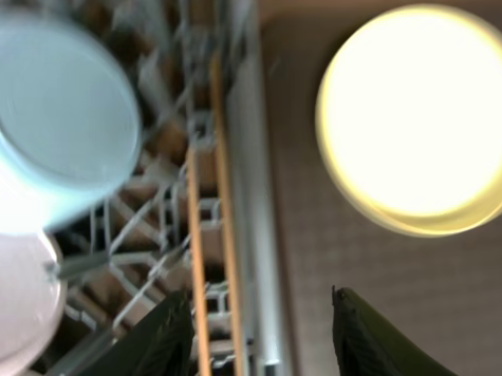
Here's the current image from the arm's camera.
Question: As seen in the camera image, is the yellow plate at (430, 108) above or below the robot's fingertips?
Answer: above

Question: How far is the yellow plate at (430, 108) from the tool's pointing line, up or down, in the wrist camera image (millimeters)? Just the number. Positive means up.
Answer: 3

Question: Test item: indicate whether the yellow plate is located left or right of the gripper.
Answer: right

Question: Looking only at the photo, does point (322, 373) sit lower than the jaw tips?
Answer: yes

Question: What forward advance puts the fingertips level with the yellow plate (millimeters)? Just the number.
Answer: 224

